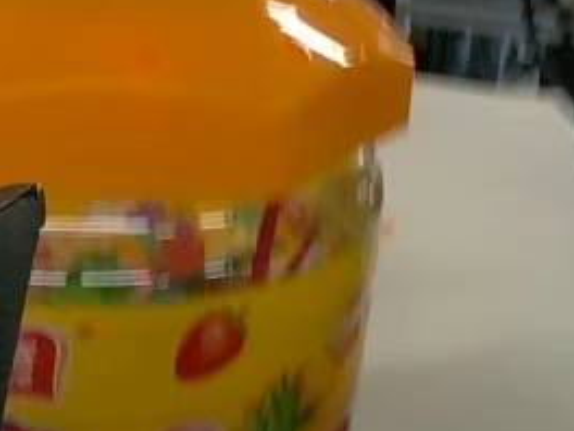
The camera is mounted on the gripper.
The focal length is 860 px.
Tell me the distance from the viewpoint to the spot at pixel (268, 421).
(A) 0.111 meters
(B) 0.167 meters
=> (B) 0.167 meters
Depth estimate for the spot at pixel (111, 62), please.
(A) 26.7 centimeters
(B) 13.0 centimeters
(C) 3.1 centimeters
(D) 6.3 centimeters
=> (B) 13.0 centimeters
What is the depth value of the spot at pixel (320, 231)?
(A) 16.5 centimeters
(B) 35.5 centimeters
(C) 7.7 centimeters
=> (A) 16.5 centimeters
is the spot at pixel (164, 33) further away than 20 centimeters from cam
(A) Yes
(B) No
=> (B) No
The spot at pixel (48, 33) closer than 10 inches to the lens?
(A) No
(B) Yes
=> (B) Yes
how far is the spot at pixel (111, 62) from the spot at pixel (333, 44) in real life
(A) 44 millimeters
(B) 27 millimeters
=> (A) 44 millimeters
